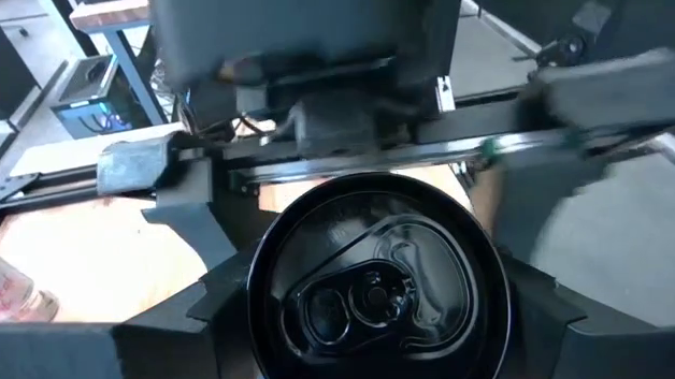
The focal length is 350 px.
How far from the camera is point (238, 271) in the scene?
0.261ft

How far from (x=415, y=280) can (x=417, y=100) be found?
2.32 inches

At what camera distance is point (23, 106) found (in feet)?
8.396

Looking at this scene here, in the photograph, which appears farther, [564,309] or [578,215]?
[578,215]

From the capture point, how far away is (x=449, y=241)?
78mm

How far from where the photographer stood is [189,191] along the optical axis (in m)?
0.112

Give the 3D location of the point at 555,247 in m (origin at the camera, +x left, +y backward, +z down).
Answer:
(-0.967, -1.530, 0.258)

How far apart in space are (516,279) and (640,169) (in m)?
2.342

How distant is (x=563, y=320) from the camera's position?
2.38 inches

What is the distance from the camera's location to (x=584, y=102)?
0.086 metres

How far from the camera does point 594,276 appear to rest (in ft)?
4.642

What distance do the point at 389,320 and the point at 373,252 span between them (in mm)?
15

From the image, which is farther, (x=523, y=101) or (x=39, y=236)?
(x=39, y=236)

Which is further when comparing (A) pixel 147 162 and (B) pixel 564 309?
(A) pixel 147 162

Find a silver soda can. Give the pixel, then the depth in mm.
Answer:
(375, 288), 75 mm

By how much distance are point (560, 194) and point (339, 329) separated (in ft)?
0.230

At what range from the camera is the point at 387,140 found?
11.7 centimetres

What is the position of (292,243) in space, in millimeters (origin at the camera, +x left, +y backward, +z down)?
(11, -83, 13)
